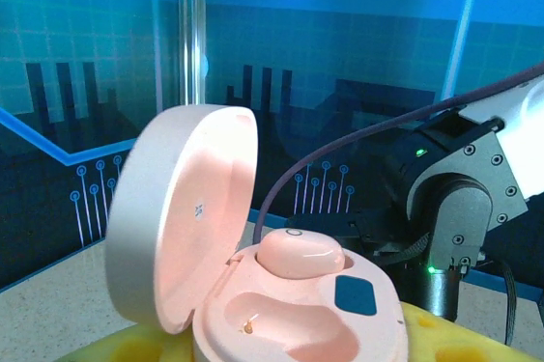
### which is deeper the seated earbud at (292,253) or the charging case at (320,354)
the seated earbud

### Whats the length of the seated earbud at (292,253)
approx. 22 millimeters

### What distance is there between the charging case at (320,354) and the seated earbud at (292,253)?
approx. 27 millimeters

